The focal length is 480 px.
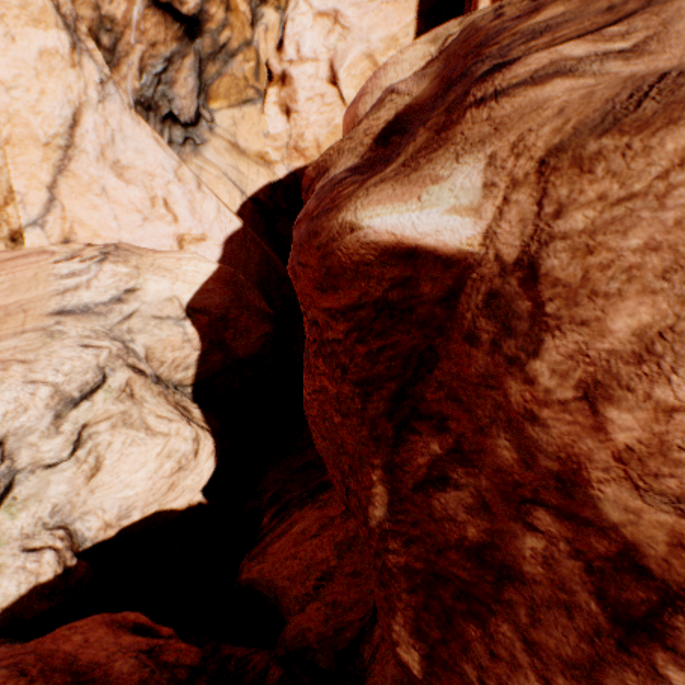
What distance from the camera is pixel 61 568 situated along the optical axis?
9605 millimetres

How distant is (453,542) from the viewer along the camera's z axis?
529 cm

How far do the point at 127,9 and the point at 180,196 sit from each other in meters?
8.05

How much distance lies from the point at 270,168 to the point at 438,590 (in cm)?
2456

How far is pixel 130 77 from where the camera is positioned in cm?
2036

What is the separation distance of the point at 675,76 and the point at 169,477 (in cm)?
1195

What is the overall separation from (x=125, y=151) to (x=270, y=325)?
765 centimetres

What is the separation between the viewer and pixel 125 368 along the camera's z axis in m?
11.4

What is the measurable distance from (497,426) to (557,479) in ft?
2.21

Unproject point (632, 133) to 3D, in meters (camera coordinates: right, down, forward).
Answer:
(2.46, -1.75, 4.25)

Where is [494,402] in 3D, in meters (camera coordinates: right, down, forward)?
(1.39, 0.56, 4.41)

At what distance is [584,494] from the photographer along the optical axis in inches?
153

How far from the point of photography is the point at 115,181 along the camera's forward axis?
15661 mm

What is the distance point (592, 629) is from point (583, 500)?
1.31 meters

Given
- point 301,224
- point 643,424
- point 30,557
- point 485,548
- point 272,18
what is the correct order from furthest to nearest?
point 272,18 → point 30,557 → point 301,224 → point 485,548 → point 643,424

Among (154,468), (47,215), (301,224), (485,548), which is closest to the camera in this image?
(485,548)

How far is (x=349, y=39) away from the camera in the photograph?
80.9 feet

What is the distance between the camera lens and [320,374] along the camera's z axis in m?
8.04

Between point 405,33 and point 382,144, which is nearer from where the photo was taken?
point 382,144

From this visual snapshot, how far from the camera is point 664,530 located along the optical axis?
11.6ft

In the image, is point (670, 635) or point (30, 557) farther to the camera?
point (30, 557)

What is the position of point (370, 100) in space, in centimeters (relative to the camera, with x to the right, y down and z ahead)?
(78, -668, 1402)
